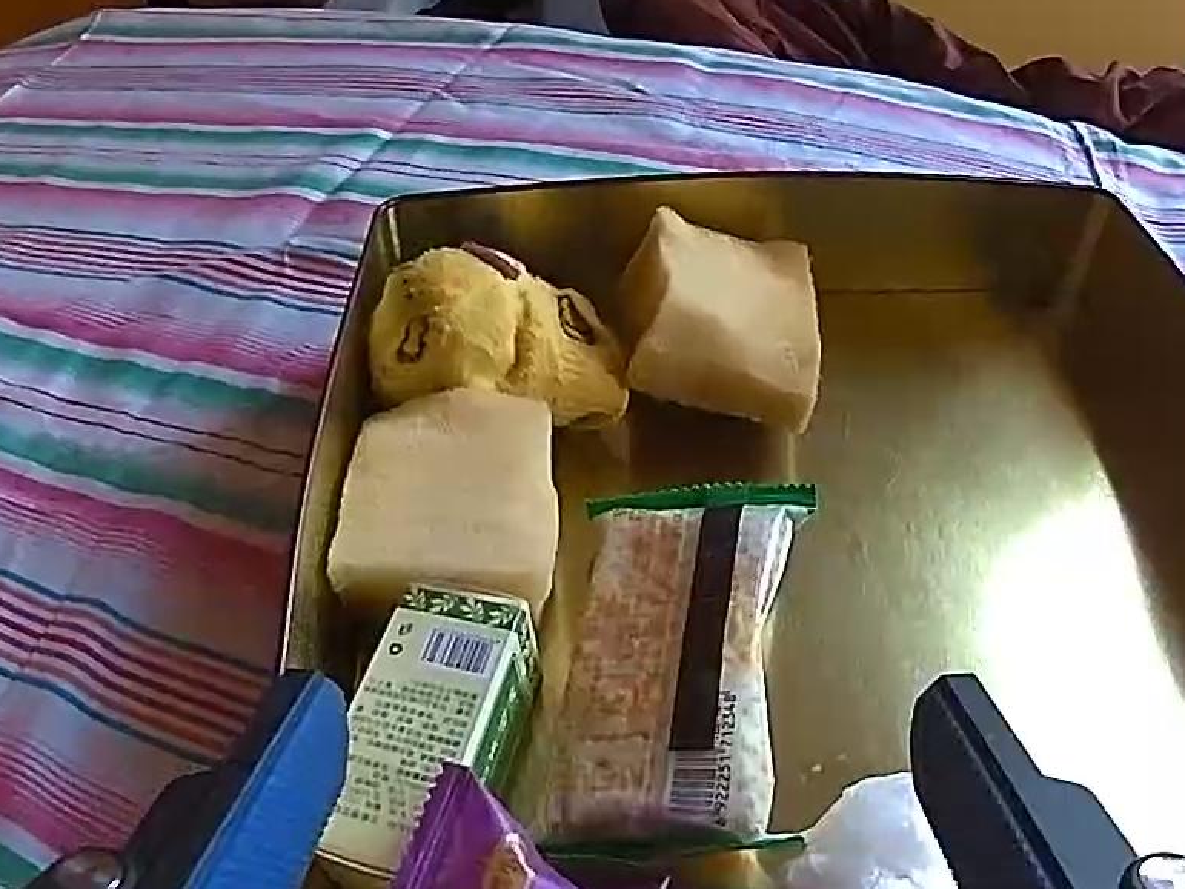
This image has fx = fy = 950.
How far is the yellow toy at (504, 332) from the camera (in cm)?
29.1
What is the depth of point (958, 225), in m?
0.334
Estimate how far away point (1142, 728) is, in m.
0.224
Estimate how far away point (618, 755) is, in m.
0.192
